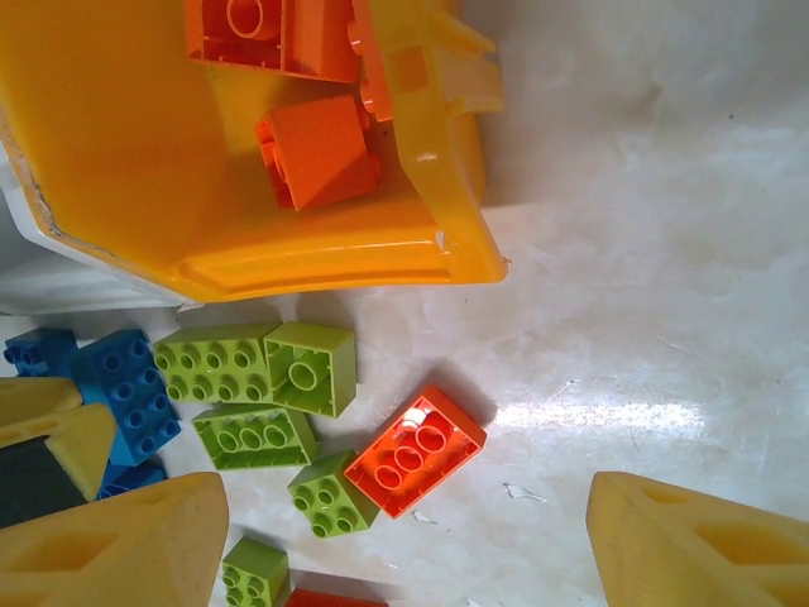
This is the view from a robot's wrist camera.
Operator: To head to the upturned orange brick located at column 416, row 453, should the orange bin located at column 254, row 242 move down or up in the image?
[1] up
[2] down
Robot: 2
Operator: which direction should the gripper slide sideways so it gets closer to the orange bin located at column 254, row 242?
[1] right
[2] left
Robot: 2
Operator: To end up at the orange bin located at column 254, row 242, should the upturned orange brick located at column 416, row 453 be nudged left or right?
[1] right
[2] left
Robot: 2
